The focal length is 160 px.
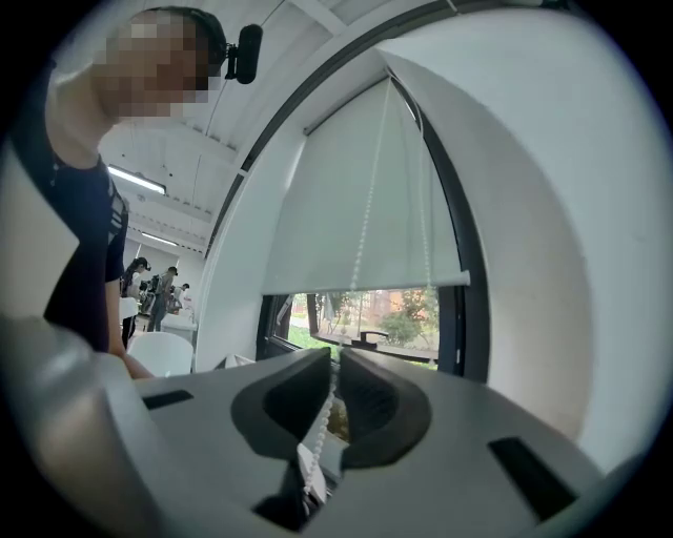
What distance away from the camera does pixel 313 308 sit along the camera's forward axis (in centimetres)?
83.1

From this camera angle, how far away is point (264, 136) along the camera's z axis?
3.970 ft

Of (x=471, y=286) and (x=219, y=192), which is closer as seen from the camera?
(x=471, y=286)

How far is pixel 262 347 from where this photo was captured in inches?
24.55

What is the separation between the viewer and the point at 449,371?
210 millimetres

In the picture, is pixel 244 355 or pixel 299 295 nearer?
pixel 244 355

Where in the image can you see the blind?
[358, 211]

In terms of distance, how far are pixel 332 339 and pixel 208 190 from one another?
2.911m

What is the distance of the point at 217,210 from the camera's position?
7.405 ft

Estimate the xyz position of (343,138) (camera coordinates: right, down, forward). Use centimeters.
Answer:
(2.2, -60.8, 60.2)

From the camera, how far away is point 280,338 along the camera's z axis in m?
0.608

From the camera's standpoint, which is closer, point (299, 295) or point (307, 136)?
point (299, 295)

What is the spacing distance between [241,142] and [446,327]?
7.388ft

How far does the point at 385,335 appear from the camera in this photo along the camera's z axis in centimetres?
54.9

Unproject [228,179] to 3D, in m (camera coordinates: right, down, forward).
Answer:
(-1.393, -1.162, 1.611)

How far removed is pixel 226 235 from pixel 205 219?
3.078 meters

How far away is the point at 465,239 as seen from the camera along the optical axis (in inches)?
8.76

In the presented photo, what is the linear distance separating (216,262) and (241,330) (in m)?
0.305
